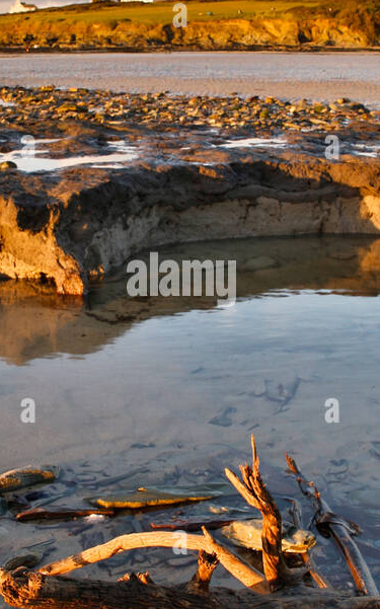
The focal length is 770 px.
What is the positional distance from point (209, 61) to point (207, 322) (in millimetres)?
44194

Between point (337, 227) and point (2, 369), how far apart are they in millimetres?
6916

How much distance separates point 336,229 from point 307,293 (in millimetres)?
3020

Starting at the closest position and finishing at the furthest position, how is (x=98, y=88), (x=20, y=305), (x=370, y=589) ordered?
(x=370, y=589) → (x=20, y=305) → (x=98, y=88)

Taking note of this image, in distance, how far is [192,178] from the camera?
1133 centimetres

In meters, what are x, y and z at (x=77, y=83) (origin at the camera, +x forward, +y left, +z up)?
(32.43, 4.72, 9.24)

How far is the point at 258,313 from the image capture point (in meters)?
8.68

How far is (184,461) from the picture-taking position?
5.32 meters

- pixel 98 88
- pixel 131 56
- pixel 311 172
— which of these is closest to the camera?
pixel 311 172

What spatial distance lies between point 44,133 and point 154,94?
36.9ft

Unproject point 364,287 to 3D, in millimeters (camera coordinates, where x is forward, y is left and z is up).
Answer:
(9700, -2190, 214)

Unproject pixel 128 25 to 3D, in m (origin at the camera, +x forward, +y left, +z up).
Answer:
(78.94, 6.30, 28.30)

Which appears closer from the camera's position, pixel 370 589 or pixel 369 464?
pixel 370 589

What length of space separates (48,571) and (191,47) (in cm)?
7181

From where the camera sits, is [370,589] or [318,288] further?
[318,288]

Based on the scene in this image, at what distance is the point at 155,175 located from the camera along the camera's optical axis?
11.1 m

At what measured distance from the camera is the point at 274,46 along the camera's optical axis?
68042 mm

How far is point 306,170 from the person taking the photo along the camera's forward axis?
12.0 metres

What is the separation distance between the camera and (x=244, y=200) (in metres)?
11.6

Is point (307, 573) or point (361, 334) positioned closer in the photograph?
point (307, 573)

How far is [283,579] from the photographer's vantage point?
3.32 metres

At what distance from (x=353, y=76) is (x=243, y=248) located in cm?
2730

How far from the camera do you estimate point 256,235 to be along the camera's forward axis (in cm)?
1189
